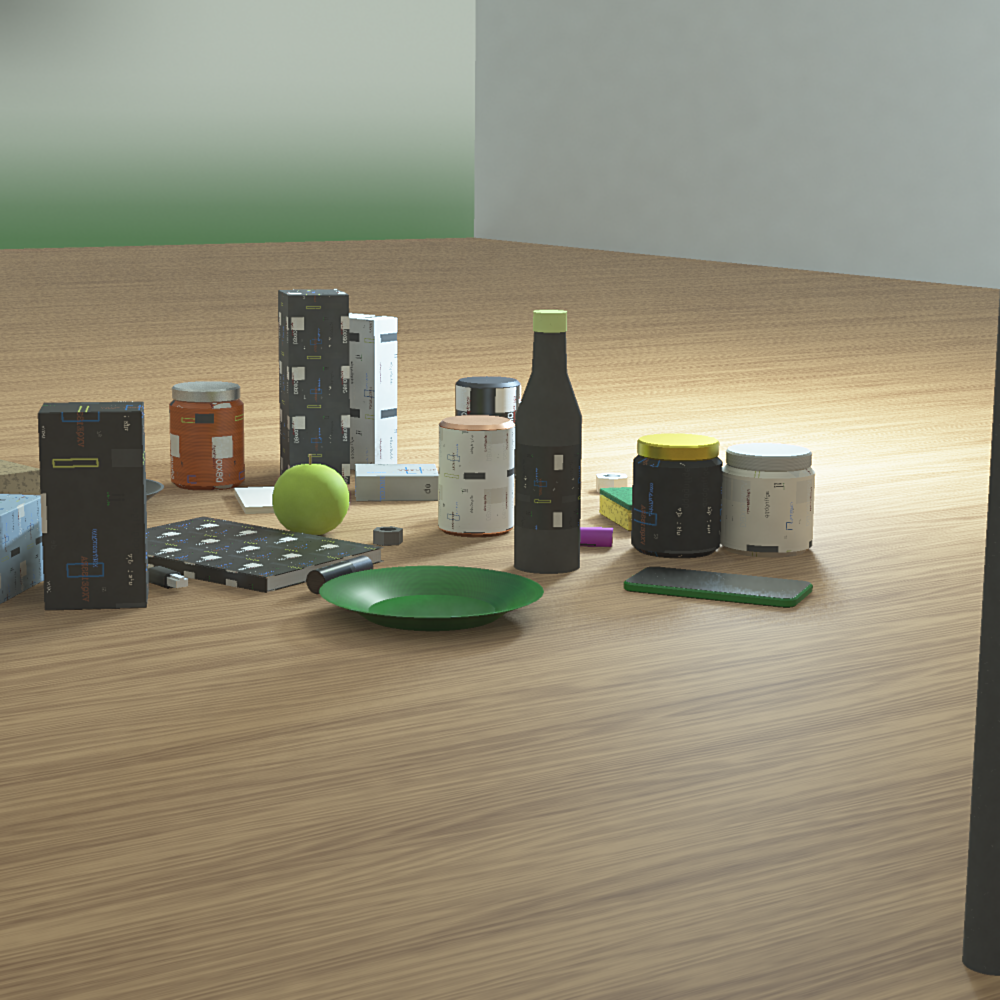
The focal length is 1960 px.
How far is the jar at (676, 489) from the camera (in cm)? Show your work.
Actual size ≈ 11.5 cm
Edge pixels: (674, 557), (678, 434)
Size in pixels = √((678 - 674)² + (557 - 434)²) = 123 px
Distance = focal length × actual size / size in pixels = 1960 × 11.5 / 123 = 183.3 cm
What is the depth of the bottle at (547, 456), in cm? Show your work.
Actual size ≈ 23.3 cm
Edge pixels: (546, 573), (550, 310)
Size in pixels = √((550 - 546)² + (573 - 310)²) = 263 px
Distance = focal length × actual size / size in pixels = 1960 × 23.3 / 263 = 173.6 cm
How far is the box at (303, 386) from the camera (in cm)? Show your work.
Actual size ≈ 7.8 cm
Edge pixels: (279, 387), (349, 386)
Size in pixels = √((349 - 279)² + (387 - 386)²) = 70 px
Distance = focal length × actual size / size in pixels = 1960 × 7.8 / 70 = 218.4 cm
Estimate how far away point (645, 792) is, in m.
1.170
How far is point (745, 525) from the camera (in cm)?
181.4
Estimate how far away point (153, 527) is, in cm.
186.1
